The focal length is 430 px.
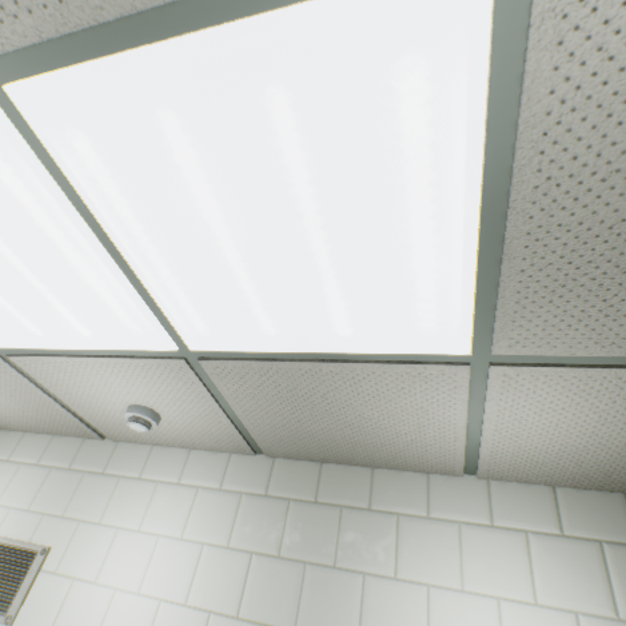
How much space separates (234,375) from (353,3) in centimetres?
126

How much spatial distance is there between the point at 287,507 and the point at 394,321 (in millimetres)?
1251

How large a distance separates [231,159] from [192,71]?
0.60 ft

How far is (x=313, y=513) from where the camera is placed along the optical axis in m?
1.99

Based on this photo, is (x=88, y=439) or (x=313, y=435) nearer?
(x=313, y=435)

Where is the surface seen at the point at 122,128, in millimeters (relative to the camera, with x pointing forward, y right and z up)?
(895, -415, 398)

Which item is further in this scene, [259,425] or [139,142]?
[259,425]

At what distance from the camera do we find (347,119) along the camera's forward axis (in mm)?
808

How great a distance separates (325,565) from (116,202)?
65.2 inches

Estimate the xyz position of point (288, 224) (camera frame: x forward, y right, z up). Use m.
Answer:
(1.02, -0.06, 0.21)

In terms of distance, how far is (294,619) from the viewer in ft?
5.67

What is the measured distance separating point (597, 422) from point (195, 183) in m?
1.43

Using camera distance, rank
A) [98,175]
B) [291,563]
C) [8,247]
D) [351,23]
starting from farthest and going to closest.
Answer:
1. [291,563]
2. [8,247]
3. [98,175]
4. [351,23]

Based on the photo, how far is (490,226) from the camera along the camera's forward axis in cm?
96

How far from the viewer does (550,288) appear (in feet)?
3.43

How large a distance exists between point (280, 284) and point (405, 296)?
1.11 feet

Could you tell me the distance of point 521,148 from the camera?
80cm

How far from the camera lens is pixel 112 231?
1.14 meters

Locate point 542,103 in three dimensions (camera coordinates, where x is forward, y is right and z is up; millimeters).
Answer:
(740, 382, 352)

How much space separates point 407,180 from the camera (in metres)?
0.89

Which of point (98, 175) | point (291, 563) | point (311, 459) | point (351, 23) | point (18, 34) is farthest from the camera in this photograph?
point (311, 459)

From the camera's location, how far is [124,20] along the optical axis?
743mm
